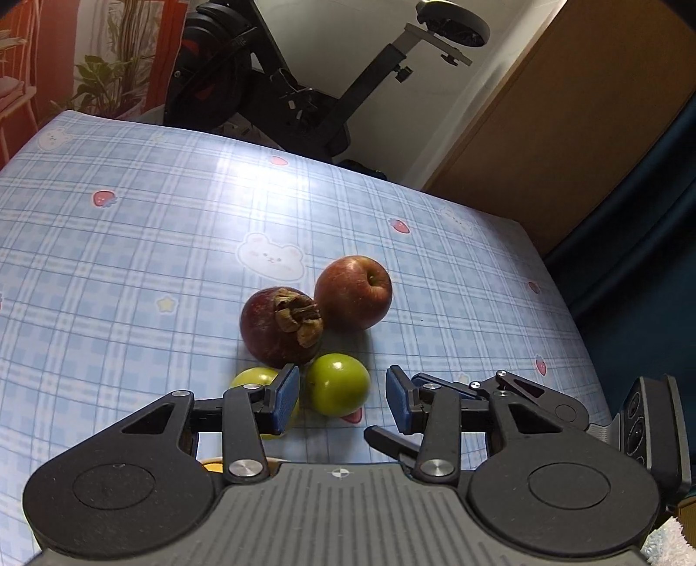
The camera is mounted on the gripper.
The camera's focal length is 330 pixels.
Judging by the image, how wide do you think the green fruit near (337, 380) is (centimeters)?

roughly 4.4 cm

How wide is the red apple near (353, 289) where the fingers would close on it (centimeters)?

6.2 cm

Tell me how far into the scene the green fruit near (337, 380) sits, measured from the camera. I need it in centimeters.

About 21.0 cm.

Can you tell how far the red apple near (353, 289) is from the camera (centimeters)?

It's 24.4 cm away.

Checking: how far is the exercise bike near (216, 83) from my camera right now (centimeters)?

That's 85.3 cm.

